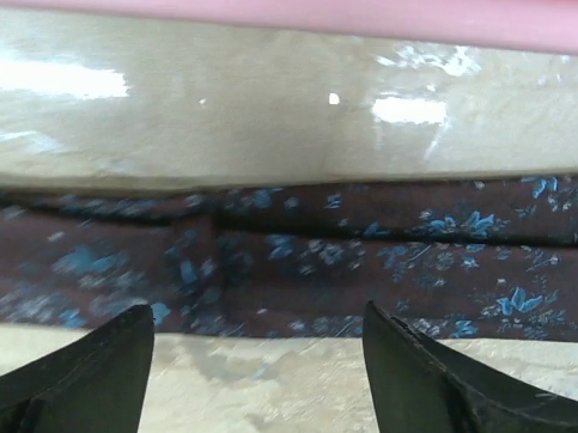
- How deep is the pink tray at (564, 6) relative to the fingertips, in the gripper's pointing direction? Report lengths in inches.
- about 1.9 inches
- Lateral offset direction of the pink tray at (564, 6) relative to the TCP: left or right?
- right
